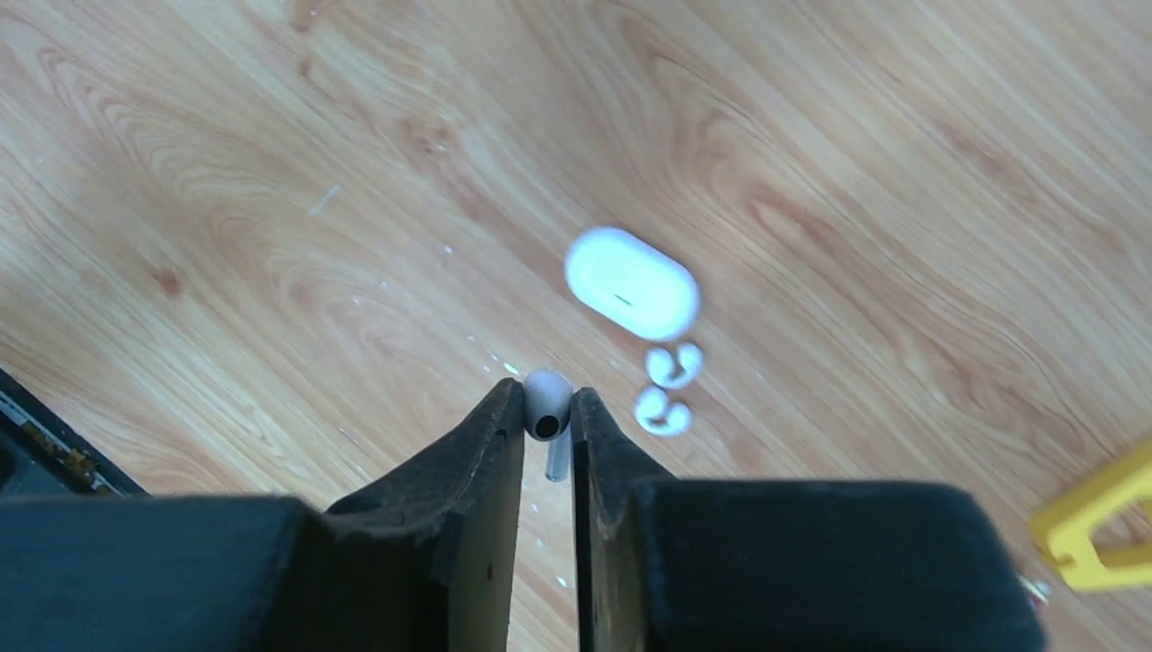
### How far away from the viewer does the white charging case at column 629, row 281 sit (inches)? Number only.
10.7

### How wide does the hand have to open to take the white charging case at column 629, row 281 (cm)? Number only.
3.9

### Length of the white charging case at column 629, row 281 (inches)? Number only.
2.7

